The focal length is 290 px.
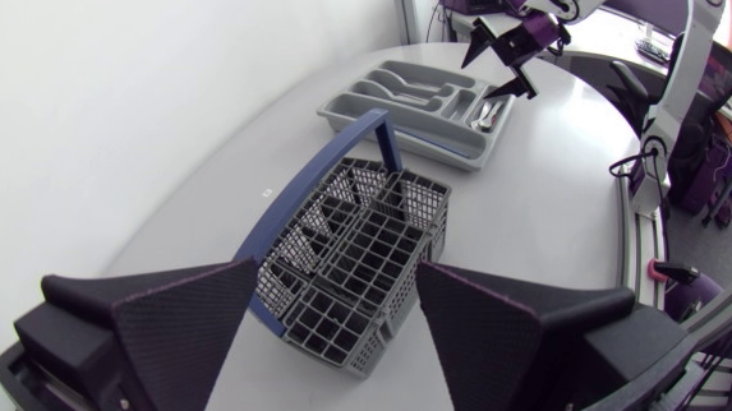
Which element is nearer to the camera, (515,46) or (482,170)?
(515,46)

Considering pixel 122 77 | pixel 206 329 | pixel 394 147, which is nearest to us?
pixel 206 329

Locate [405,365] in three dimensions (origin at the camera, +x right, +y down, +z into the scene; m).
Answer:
(0.049, 0.188, 0.301)

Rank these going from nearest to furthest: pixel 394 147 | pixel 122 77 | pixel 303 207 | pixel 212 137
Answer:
pixel 394 147 → pixel 303 207 → pixel 122 77 → pixel 212 137

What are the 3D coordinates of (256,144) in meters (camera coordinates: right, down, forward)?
(-0.264, -0.145, 0.652)

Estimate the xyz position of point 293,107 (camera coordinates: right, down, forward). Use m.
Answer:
(-0.196, -0.265, 0.736)

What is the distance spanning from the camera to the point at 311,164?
21.7cm

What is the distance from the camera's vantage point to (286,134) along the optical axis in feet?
2.144

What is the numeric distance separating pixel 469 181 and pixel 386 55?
62.5 centimetres

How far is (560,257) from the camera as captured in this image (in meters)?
0.342

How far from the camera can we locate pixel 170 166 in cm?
58.5

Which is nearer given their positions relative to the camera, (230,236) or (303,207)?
(303,207)

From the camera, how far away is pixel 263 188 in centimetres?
54.3

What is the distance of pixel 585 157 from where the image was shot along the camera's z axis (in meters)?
0.443

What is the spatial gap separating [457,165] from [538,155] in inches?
6.75

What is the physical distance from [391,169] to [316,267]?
0.140 metres

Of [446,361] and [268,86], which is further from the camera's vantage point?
[268,86]

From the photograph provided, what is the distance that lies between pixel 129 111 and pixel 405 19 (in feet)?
2.946

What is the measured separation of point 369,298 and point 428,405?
0.518 feet

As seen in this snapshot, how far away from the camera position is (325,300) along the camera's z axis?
25.2 centimetres

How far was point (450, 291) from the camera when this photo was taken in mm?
78

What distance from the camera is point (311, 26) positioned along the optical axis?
2.653ft

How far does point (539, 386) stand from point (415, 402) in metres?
0.299
